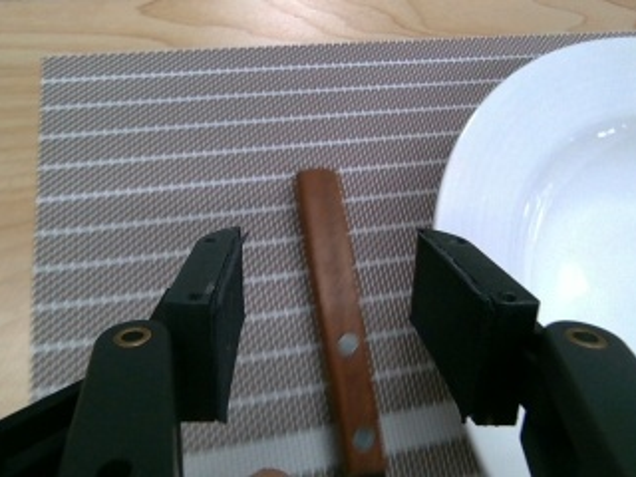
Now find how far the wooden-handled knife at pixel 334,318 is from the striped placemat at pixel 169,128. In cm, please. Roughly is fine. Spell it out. Ten centimetres
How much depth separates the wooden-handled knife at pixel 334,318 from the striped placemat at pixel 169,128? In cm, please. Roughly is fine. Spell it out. Two centimetres
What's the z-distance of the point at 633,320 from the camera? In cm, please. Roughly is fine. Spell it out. Sixteen centimetres
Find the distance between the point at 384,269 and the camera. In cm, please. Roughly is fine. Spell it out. Sixteen centimetres
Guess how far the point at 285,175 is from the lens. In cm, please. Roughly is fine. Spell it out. Seventeen centimetres
